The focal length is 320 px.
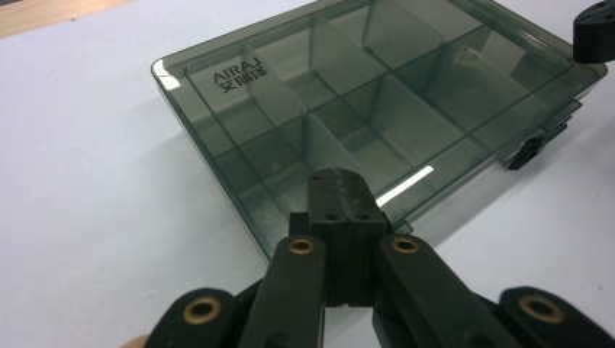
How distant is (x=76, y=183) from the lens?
0.270 meters

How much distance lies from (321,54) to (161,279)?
0.205 m

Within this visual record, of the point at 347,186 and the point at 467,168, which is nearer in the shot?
the point at 347,186

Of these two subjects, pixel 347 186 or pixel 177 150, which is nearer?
pixel 347 186

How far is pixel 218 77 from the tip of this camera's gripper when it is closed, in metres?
0.151

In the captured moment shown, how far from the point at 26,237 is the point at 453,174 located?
321 mm

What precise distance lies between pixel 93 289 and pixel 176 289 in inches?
2.59

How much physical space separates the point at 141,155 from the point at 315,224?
233mm

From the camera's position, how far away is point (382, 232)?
0.262 feet

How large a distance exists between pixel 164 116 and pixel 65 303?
159mm

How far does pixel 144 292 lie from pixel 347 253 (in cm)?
16.9

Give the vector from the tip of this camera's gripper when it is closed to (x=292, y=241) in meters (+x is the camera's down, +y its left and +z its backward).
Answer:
(0.008, 0.013, 0.039)

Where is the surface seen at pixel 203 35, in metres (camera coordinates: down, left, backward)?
(-0.147, 0.110, -0.332)

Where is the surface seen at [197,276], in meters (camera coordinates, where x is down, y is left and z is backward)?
(0.062, 0.066, -0.190)

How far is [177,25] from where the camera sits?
1.185 feet

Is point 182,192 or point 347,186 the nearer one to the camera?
point 347,186

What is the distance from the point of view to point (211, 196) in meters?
0.218

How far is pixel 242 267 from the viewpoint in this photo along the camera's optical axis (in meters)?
0.185

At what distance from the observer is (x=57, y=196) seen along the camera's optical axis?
0.882 ft

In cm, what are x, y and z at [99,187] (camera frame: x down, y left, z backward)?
(1.1, 17.2, -25.8)

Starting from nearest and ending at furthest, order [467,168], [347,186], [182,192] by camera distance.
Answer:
[347,186] < [467,168] < [182,192]

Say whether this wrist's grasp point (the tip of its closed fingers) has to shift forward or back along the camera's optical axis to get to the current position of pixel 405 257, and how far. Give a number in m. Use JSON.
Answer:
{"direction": "back", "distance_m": 0.045}

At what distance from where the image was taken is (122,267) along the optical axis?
0.210 m

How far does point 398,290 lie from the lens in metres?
0.063

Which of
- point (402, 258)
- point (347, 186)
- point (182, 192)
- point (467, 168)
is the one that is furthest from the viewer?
point (182, 192)

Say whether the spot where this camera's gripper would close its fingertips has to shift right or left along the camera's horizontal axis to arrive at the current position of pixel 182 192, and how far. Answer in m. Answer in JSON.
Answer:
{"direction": "left", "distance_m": 0.101}

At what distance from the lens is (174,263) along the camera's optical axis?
0.200m
